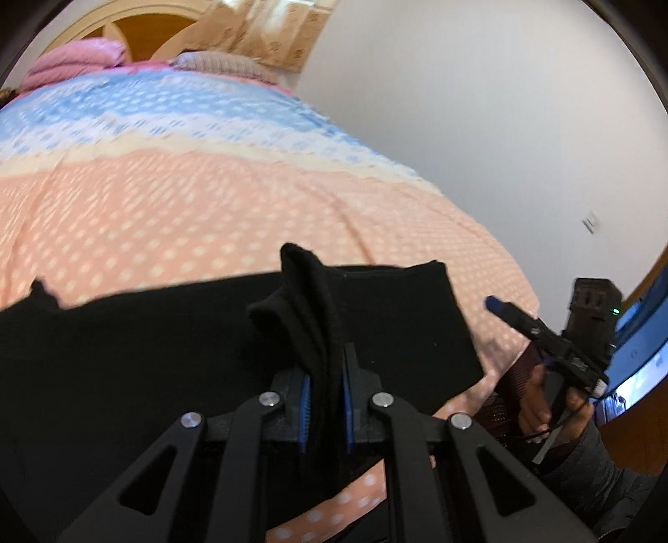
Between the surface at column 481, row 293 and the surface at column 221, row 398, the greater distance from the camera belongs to the surface at column 481, row 293.
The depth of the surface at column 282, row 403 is 3.0 in.
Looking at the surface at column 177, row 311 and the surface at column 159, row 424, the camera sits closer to the surface at column 159, row 424.
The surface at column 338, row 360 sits 4.0 in from the camera.
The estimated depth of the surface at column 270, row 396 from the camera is 3.1 in.
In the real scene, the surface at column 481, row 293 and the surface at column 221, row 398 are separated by 13.8 in, point to point.
